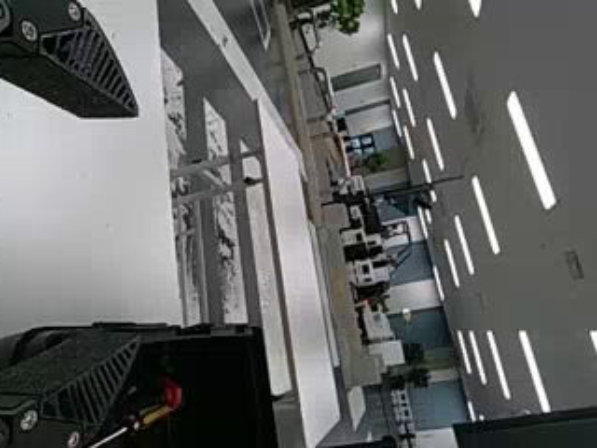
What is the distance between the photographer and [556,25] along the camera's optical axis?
3314 mm

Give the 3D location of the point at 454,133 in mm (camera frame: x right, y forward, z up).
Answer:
(2759, 7263, 1609)

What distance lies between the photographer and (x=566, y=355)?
4.45m

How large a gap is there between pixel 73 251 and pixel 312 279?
1.35 meters

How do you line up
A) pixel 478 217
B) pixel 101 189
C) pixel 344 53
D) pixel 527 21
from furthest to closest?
1. pixel 344 53
2. pixel 478 217
3. pixel 527 21
4. pixel 101 189

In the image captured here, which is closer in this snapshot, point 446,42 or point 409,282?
point 446,42

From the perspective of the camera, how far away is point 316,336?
156.8 cm

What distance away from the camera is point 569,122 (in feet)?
11.17

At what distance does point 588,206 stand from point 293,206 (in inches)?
114.75

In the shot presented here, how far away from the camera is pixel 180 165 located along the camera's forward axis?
2.40 m

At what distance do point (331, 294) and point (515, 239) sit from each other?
289.5 centimetres

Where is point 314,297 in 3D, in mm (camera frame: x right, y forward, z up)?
(64, 1676, -303)

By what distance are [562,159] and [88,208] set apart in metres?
4.13

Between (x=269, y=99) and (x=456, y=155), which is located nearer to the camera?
(x=269, y=99)

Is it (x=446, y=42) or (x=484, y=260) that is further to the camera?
(x=484, y=260)

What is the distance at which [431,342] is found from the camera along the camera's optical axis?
11.28 meters

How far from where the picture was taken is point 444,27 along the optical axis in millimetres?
6237

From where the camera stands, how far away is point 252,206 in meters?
3.69

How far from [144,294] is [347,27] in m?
8.90

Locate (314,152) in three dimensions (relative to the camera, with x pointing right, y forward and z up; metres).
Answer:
(0.296, 7.713, 1.366)

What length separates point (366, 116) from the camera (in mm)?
10690

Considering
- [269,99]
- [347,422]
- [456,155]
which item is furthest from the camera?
[456,155]

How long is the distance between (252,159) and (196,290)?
80.79 inches
